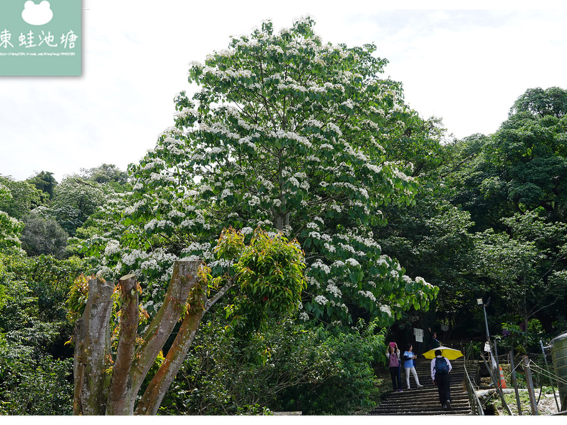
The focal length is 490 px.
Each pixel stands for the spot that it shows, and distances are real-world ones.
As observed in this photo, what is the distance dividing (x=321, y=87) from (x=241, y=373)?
19.3 feet

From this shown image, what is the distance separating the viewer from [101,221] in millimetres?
20054

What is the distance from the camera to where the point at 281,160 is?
10.8 meters

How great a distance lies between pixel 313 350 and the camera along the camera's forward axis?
9291mm

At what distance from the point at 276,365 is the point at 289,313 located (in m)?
1.27

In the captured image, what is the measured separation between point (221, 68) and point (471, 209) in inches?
696

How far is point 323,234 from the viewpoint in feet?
33.3

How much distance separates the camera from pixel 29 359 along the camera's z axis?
9.02m

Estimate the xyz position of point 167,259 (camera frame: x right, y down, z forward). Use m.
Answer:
(-2.32, 0.95, 9.70)

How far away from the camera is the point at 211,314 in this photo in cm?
958

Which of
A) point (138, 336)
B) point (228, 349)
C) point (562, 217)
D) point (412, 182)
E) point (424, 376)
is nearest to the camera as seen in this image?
point (138, 336)

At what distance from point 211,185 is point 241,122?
1590 millimetres

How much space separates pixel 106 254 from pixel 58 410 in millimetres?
3373

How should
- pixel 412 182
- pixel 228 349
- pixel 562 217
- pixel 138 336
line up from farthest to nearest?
pixel 562 217
pixel 412 182
pixel 228 349
pixel 138 336

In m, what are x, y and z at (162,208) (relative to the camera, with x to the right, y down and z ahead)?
(-2.55, -0.09, 10.23)

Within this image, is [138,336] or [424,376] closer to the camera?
[138,336]

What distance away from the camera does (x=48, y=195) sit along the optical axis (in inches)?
1660

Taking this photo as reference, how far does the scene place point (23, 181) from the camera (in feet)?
118

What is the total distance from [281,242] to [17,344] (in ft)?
28.8

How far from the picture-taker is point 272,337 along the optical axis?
895cm

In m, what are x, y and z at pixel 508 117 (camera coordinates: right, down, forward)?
(12.15, -5.14, 26.23)

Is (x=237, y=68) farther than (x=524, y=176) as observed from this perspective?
No

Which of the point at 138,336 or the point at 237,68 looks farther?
the point at 237,68
